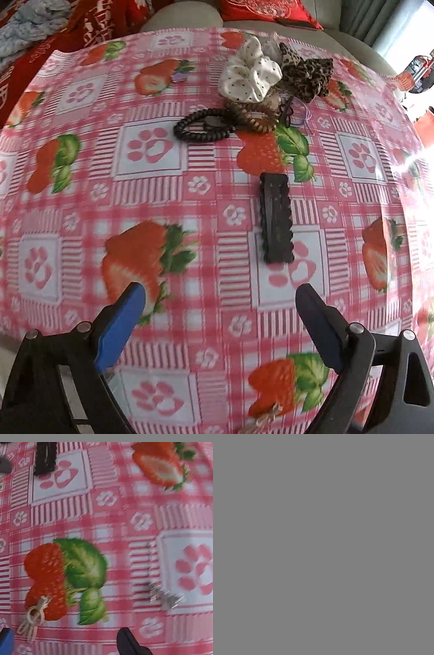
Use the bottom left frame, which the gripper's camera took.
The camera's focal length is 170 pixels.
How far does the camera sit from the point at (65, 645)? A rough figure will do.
14 cm.
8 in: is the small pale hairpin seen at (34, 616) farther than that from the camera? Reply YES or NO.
NO.
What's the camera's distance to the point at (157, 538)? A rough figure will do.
15 cm.
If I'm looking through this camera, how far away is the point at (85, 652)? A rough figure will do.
14 cm.
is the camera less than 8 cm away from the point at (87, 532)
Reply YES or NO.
NO.
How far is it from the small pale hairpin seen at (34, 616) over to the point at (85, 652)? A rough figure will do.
6 cm.
